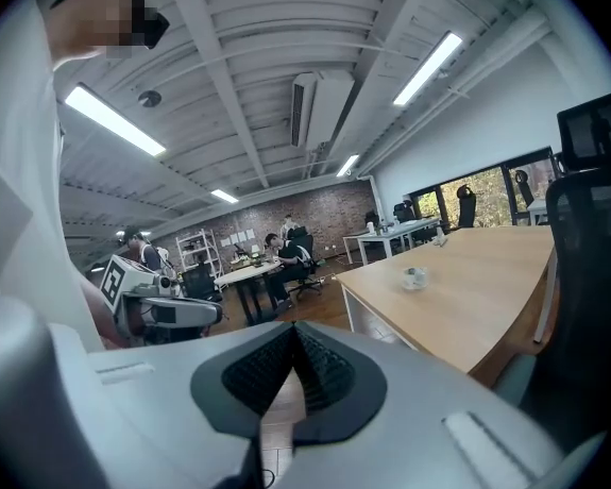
1. does the point at (327, 208) sit further than 9 m away from the lens
no
2. does the point at (404, 180) sit further than 2 m away from the lens
yes
3. does the point at (287, 297) sit further than 1 m away from the lens
yes
4. does the point at (223, 203) sit further than 3 m away from the lens
yes
5. does the point at (385, 151) sit further than 8 m away from the lens
no
